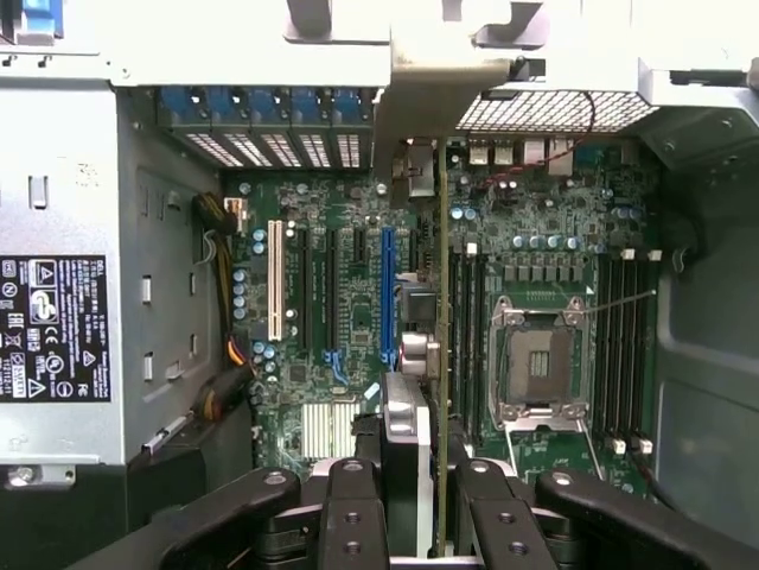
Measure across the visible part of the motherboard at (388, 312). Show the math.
Actual size ≈ 31.7 cm
Edges: (233, 310), (653, 316)
Size in pixels = √((653 − 233)² + (316 − 310)²) = 420 px
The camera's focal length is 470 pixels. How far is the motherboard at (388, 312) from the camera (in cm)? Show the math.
Depth = focal length × actual size / size in pixels = 470 × 31.7 / 420 = 35.5 cm
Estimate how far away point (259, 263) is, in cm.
34.1
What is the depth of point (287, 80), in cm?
19.3
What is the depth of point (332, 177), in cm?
34.5
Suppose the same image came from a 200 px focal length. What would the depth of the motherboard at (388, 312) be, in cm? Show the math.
Depth = focal length × actual size / size in pixels = 200 × 31.7 / 420 = 15.1 cm
